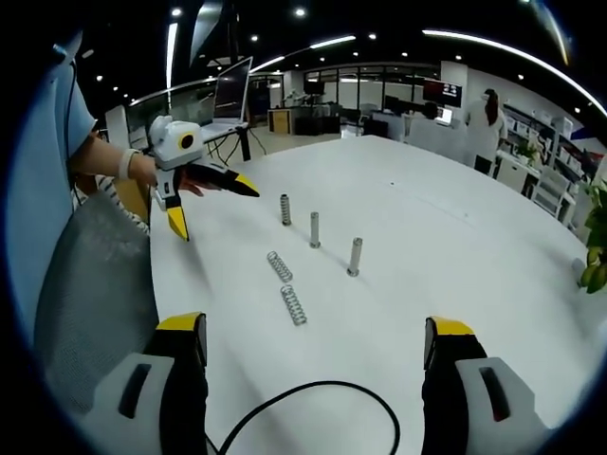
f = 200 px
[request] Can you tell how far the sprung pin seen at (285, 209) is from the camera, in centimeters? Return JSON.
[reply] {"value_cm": 34}
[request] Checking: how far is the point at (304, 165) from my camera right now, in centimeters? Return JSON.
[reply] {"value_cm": 63}
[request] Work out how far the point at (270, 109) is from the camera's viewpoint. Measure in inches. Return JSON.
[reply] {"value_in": 178}
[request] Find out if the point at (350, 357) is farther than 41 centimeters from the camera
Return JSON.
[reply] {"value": false}
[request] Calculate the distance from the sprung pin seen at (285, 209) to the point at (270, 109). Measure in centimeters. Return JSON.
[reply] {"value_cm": 537}
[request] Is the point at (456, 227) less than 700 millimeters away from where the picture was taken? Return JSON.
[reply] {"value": true}
